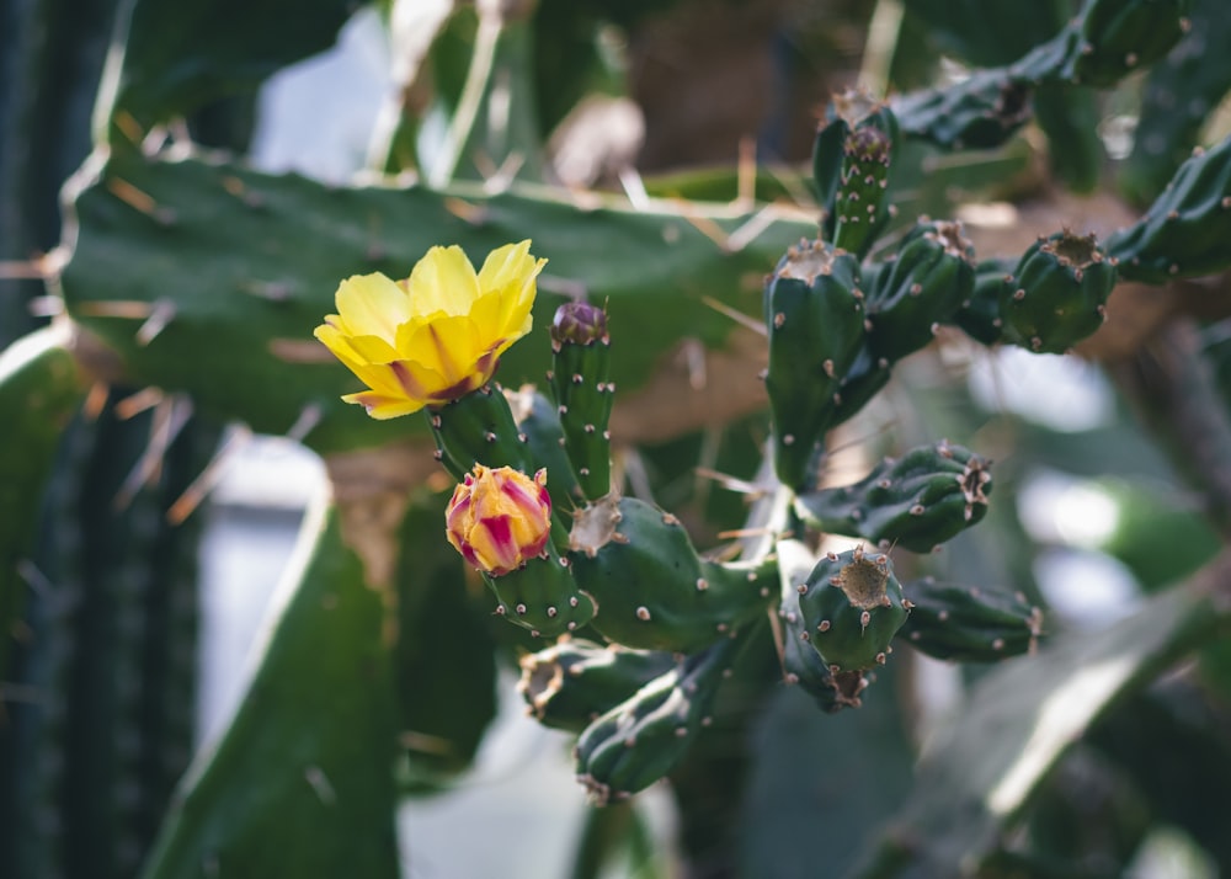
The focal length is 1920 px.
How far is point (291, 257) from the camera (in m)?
0.85
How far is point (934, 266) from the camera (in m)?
0.61
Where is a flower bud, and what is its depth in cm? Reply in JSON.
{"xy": [499, 518], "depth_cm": 50.5}
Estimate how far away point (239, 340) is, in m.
0.85
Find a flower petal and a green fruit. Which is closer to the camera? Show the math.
Flower petal: pixel (384, 404), depth ≈ 52.9 cm
Green fruit: pixel (809, 347), depth ≈ 59.4 cm
Depths: 52.9 < 59.4
Closer to the camera: flower petal
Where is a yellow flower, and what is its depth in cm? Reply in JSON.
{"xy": [431, 328], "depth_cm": 51.2}
